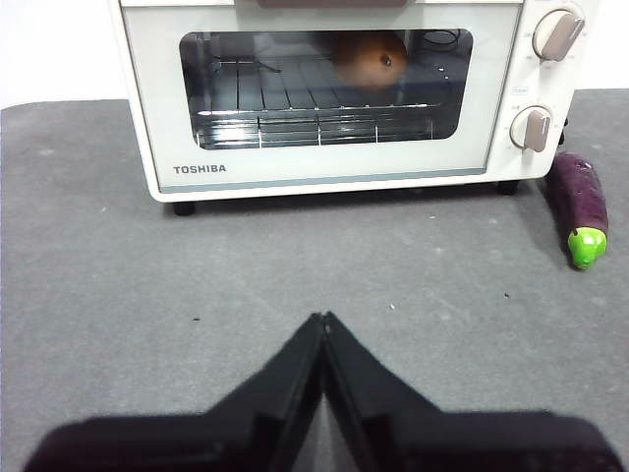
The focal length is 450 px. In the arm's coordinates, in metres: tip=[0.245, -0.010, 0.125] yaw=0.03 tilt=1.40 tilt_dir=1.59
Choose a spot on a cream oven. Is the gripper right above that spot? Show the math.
Cream oven: pixel (333, 171)
Where the gripper would land: below the image
Gap right in the image ≈ 0.011 m
Gap up in the image ≈ 0.273 m
Image right, in the arm's axes = (cos(yaw), sin(yaw)) = (cos(0.03), sin(0.03)) = (1.000, 0.030)
Image up, in the arm's axes = (-sin(yaw), cos(yaw)) = (-0.030, 1.000)
Move = gap right · image right + gap up · image up = 0.011 · (1.000, 0.030) + 0.273 · (-0.030, 1.000) = (0.003, 0.273) m
Goal = tip + move = (0.245, -0.010) + (0.003, 0.273) = (0.248, 0.263) m
Length of the move = √(0.003² + 0.273²) = 0.273 m
Lined up (within 0.02 m)? 0.273 ≥ 0.02, so no
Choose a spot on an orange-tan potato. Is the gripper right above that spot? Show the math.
Orange-tan potato: pixel (370, 59)
Where the gripper would land: below the image
Gap right in the image ≈ 0.036 m
Gap up in the image ≈ 0.273 m
Image right, in the arm's axes = (cos(yaw), sin(yaw)) = (cos(0.03), sin(0.03)) = (1.000, 0.030)
Image up, in the arm's axes = (-sin(yaw), cos(yaw)) = (-0.030, 1.000)
Move = gap right · image right + gap up · image up = 0.036 · (1.000, 0.030) + 0.273 · (-0.030, 1.000) = (0.028, 0.274) m
Goal = tip + move = (0.245, -0.010) + (0.028, 0.274) = (0.273, 0.264) m
Length of the move = √(0.028² + 0.274²) = 0.275 m
Lined up (within 0.02 m)? 0.275 ≥ 0.02, so no
